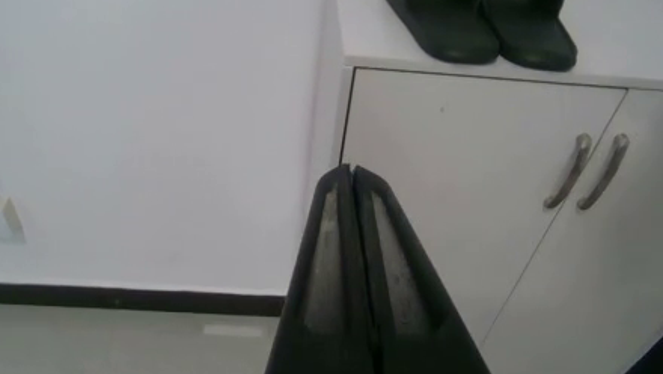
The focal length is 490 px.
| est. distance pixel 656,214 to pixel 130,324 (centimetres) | 96.1 |
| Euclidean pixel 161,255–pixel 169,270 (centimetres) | 4.7 |
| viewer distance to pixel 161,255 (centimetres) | 96.6 |
